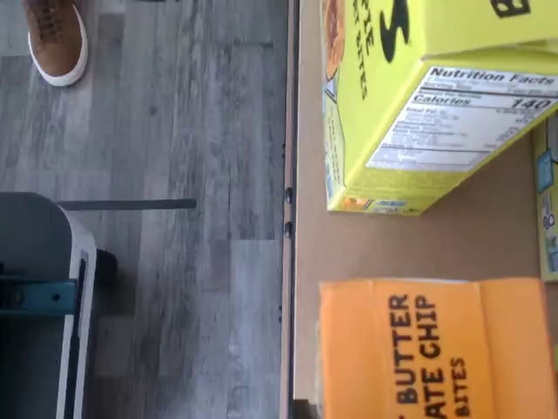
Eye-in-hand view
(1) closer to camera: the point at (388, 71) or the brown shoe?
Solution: The point at (388, 71), I think.
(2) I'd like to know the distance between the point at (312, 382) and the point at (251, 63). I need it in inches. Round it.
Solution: 37 inches or so.
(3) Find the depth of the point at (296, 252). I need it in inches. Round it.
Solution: I'd say 11 inches.
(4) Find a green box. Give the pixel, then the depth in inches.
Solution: (411, 113), 6 inches
